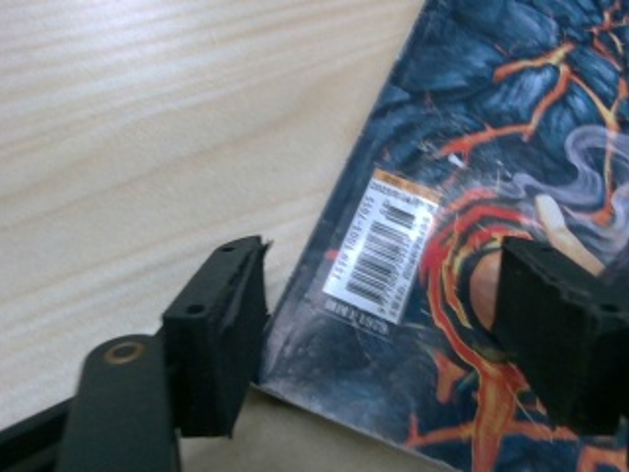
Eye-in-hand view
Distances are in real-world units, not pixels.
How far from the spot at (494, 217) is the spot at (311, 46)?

8.4cm

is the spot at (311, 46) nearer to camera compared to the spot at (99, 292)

no

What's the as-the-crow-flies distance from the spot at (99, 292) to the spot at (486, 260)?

9.5cm

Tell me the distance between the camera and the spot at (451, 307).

9.3cm

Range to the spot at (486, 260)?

10.4cm

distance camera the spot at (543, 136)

13.1cm

